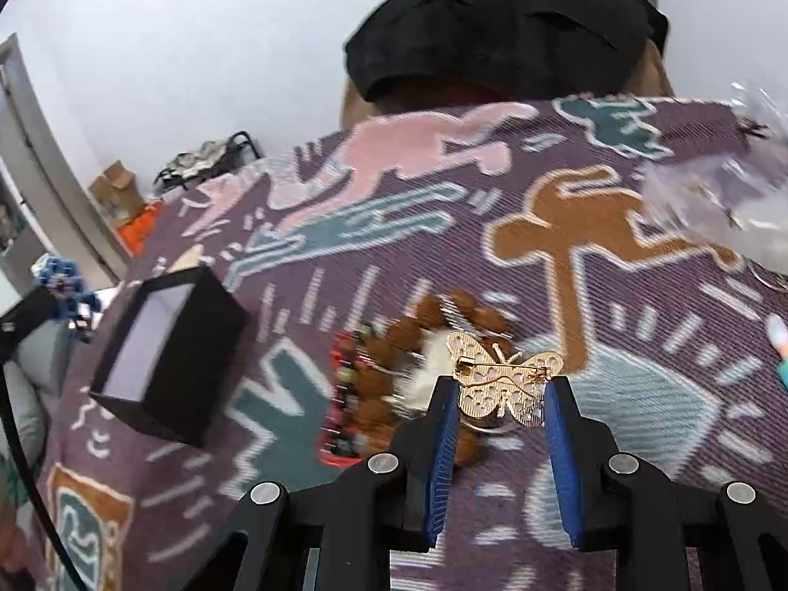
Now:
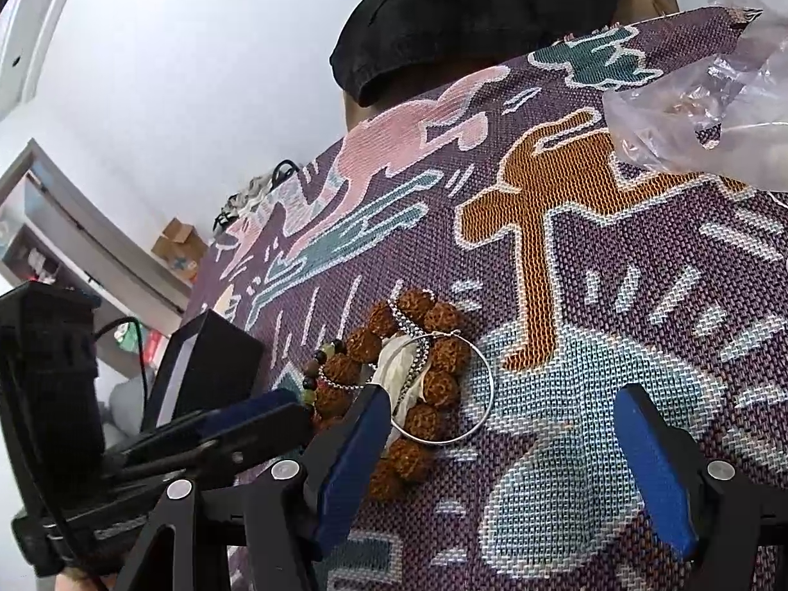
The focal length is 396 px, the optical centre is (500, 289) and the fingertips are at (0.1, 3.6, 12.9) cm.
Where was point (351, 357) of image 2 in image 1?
[391, 342]
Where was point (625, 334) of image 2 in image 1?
[645, 355]
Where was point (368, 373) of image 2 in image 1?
[410, 360]
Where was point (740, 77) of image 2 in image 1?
[747, 178]
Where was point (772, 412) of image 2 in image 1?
[754, 424]
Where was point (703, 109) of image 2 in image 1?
[710, 194]
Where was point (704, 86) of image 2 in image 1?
[714, 176]
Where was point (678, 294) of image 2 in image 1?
[685, 333]
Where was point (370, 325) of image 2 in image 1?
[414, 314]
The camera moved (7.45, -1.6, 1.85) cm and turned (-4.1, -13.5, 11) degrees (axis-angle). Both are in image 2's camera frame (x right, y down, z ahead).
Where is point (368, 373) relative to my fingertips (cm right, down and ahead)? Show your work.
Match in image 1: (410, 360)
Lens distortion: small
Corrected for the turn = (410, 360) rotated by (4.1, 13.5, -11) degrees = (517, 336)
Shift in x = 517 - 368 = 149 px
Pixels from centre = 517 - 500 = 17 px
Depth = (focal length * move right - pixels from centre * move ahead) / shift = (396 * 7.45 - 17 * 1.85) / 149 = (2950.2 - 31.45) / 149 = 2918.75 / 149 = 19.6 cm
Right of the camera: about -6.9 cm
Down from the camera: about 4.4 cm
From the fingertips = (right, down, depth) - fingertips = (-6.9, 4.4, 19.6) - (0.1, 3.6, 12.9) = (-7.0, 0.8, 6.7) cm
Between the fingers? no
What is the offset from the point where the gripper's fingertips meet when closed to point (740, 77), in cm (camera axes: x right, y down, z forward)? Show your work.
Match in image 1: (747, 178)
Lens distortion: large, but it mostly cancels out here
Corrected for the turn = (747, 178) rotated by (4.1, 13.5, -11) degrees = (875, 54)
Shift in x = 875 - 740 = 135 px
Pixels from centre = 875 - 500 = 375 px
Depth = (focal length * move right - pixels from centre * move ahead) / shift = (396 * 7.45 - 375 * 1.85) / 135 = (2950.2 - 693.75) / 135 = 2256.45 / 135 = 16.7 cm
Right of the camera: about 13.4 cm
Down from the camera: about -11.8 cm
From the fingertips = (right, down, depth) - fingertips = (13.4, -11.8, 16.7) - (0.1, 3.6, 12.9) = (13.3, -15.4, 3.8) cm
Between the fingers? no
